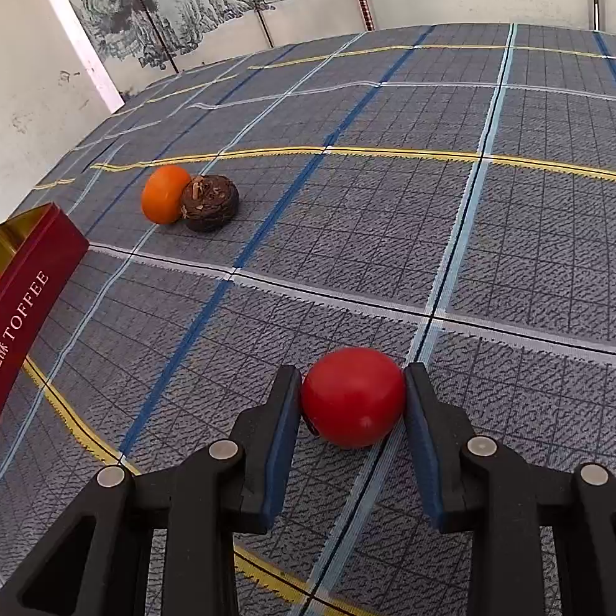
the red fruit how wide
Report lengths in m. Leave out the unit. 0.031
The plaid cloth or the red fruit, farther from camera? plaid cloth
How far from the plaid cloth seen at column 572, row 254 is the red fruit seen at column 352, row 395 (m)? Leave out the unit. 0.110
